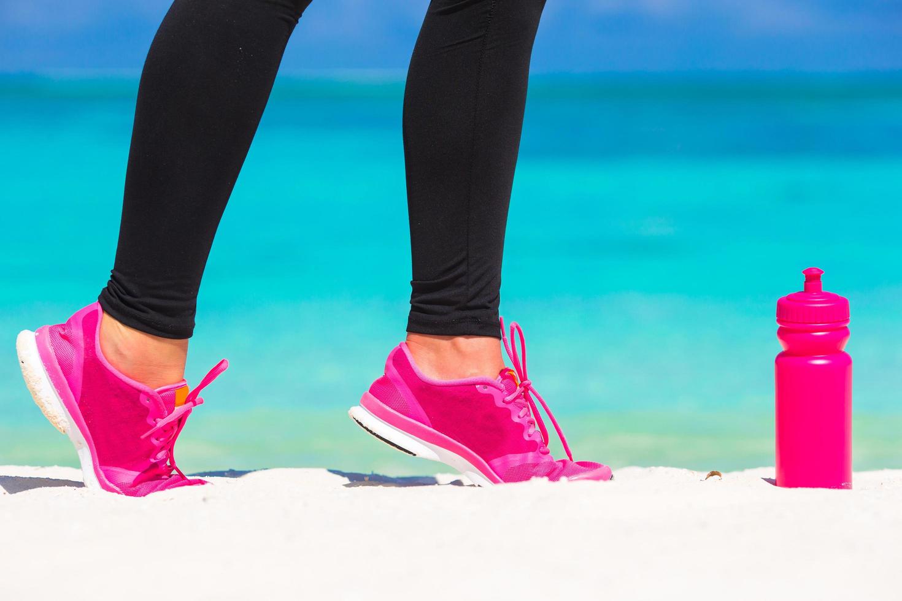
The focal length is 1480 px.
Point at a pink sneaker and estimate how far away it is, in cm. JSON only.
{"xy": [469, 421], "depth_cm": 139.3}
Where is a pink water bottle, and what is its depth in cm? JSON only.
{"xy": [813, 387], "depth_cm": 137.2}
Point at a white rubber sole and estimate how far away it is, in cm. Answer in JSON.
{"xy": [51, 402], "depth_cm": 130.6}
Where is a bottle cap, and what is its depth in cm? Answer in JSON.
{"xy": [813, 303], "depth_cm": 136.6}
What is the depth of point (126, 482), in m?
1.316
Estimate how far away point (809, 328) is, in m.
1.370
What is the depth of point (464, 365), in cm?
139.3
